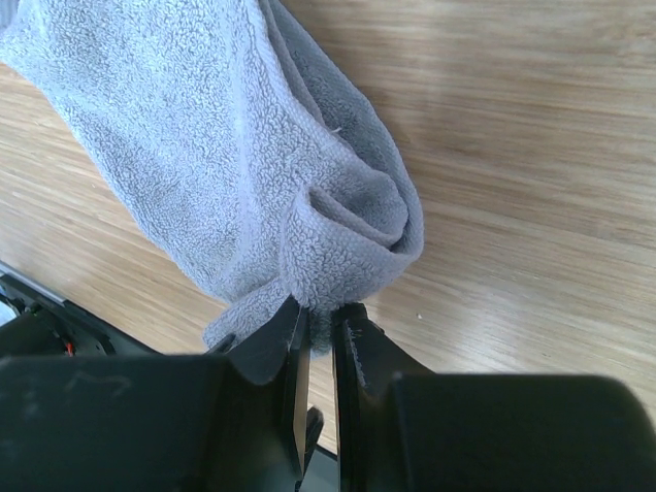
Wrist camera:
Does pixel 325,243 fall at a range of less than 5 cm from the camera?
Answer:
no
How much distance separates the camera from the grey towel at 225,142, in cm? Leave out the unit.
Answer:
16
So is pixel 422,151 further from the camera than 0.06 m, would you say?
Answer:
yes
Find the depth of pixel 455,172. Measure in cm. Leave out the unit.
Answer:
13
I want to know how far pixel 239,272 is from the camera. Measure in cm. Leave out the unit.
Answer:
18
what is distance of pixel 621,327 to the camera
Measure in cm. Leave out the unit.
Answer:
13
